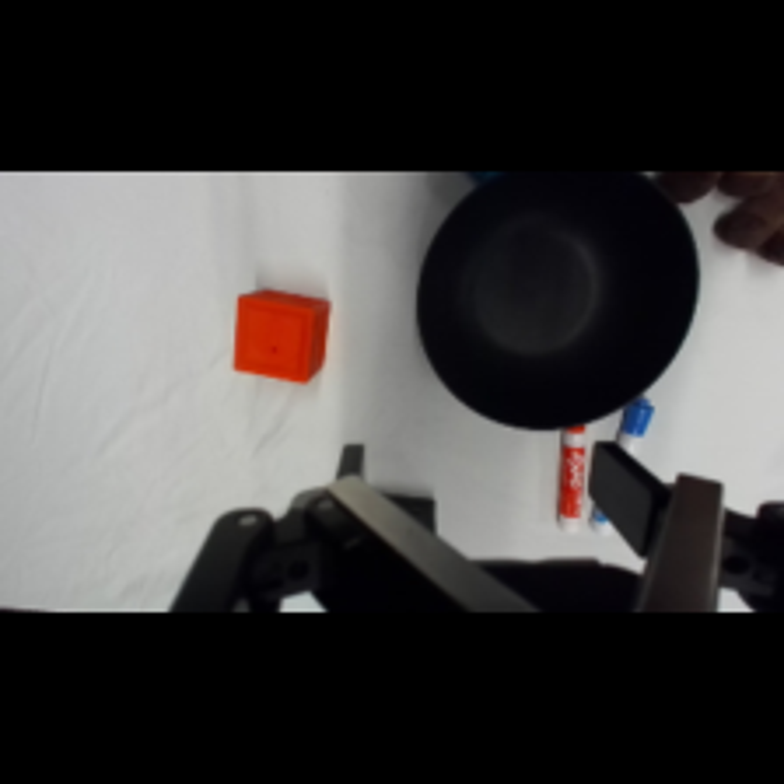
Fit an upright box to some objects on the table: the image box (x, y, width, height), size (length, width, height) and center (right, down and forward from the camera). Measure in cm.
- red cube: [234, 290, 95, 95]; [6.0, 5.9, 4.9]; [-8.0, -4.5, 32.7] cm
- black bowl: [420, 172, 280, 258]; [17.2, 16.6, 5.5]; [10.9, -6.4, 30.4] cm

